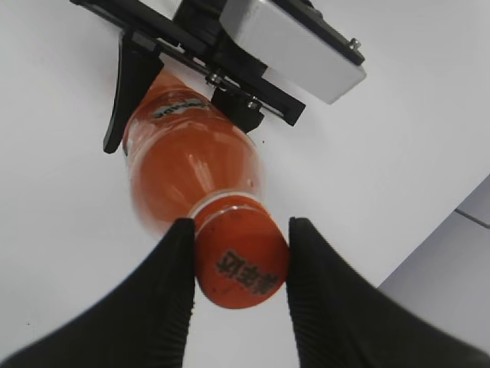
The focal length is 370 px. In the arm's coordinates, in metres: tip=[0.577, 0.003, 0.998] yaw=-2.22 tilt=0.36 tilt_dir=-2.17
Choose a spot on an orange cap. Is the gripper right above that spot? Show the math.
Orange cap: pixel (241, 264)
Going straight down, the gripper lands at: (243, 248)
Offset right in the picture ~ -0.005 m
Offset up in the picture ~ 0.004 m
Picture right, in the arm's axes = (cos(yaw), sin(yaw)) = (cos(-2.22), sin(-2.22)) = (-0.605, -0.797)
Picture up, in the arm's axes = (-sin(yaw), cos(yaw)) = (0.797, -0.605)
Move = offset right * picture right + offset up * picture up = -0.005 * (-0.605, -0.797) + 0.004 * (0.797, -0.605) = (0.006, 0.002) m
Goal = tip + move = (0.577, 0.003) + (0.006, 0.002) = (0.583, 0.005) m
Length of the move = sqrt(0.006**2 + 0.002**2) = 0.006 m
Lined up (within 0.02 m)? 0.006 < 0.02, so yes
